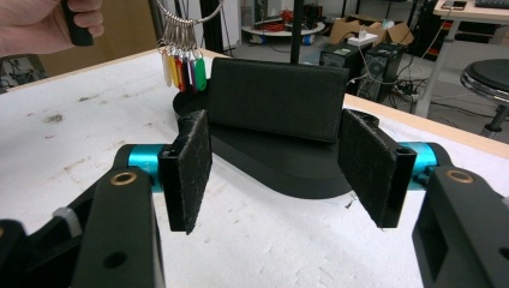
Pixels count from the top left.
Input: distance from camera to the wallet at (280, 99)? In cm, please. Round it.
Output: 34 centimeters, roughly.
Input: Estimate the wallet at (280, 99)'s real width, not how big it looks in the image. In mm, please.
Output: That'd be about 94 millimeters.
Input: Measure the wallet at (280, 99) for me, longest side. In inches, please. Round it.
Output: About 7 inches, I think.
